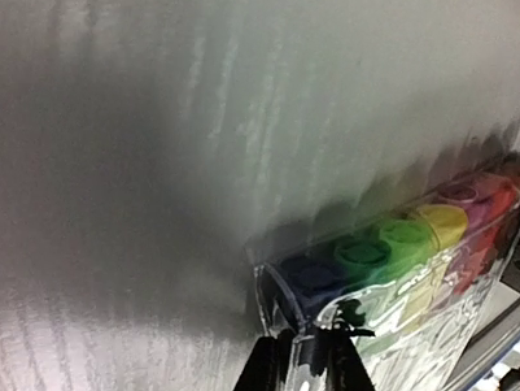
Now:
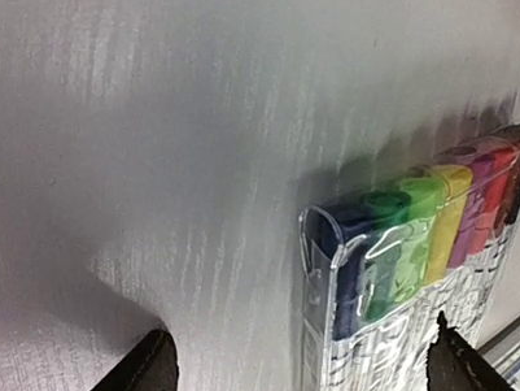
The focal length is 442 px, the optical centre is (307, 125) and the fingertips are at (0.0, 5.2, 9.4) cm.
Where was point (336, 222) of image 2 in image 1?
[294, 297]
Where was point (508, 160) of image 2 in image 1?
[508, 203]
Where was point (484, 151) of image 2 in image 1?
[483, 195]
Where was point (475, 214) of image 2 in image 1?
[464, 259]
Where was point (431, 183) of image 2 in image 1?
[417, 237]
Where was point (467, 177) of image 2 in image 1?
[459, 225]
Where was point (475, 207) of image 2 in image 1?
[465, 254]
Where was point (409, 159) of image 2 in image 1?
[395, 198]
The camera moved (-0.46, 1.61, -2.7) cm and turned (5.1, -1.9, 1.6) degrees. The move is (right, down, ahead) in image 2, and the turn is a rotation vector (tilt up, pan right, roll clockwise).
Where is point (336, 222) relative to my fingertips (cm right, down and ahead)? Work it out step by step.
In image 1: (294, 297)
Lens distortion: small
Corrected for the turn = (294, 297) rotated by (-5.1, 1.9, -1.6) degrees = (314, 344)
Disparity in y = 344 − 222 = 122 px
Pixels from centre = 344 − 125 = 219 px
Depth = (focal length × move down − pixels from centre × move ahead) / disparity = (442 × 1.61 − 219 × (-2.7)) / 122 = (711.62 − (-591.3)) / 122 = 1302.92 / 122 = 10.7 cm
Right of the camera = (x − centre x) × depth / focal length = (336 − 307) × 10.7 / 442 = 0.7 cm
Down from the camera = (y − centre y) × depth / focal length = (222 − 125) × 10.7 / 442 = 2.3 cm
Offset = (right, down, depth) − fingertips = (0.7, 2.3, 10.7) − (0.0, 5.2, 9.4) = (0.7, -2.9, 1.3) cm
Would closing now pinch that exact spot? no
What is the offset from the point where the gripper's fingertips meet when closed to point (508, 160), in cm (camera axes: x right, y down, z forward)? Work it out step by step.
In image 1: (508, 203)
Lens distortion: large, but it has little effect on this depth
Corrected for the turn = (508, 203) rotated by (-5.1, 1.9, -1.6) degrees = (533, 240)
Disparity in y = 240 − 160 = 80 px
Pixels from centre = 240 − 125 = 115 px
Depth = (focal length × move down − pixels from centre × move ahead) / disparity = (442 × 1.61 − 115 × (-2.7)) / 80 = (711.62 − (-310.5)) / 80 = 1022.12 / 80 = 12.8 cm
Right of the camera ≈ 6.3 cm
Down from the camera ≈ 1.1 cm
Offset = (right, down, depth) − fingertips = (6.3, 1.1, 12.8) − (0.0, 5.2, 9.4) = (6.3, -4.1, 3.4) cm
Would closing now pinch that exact spot? no
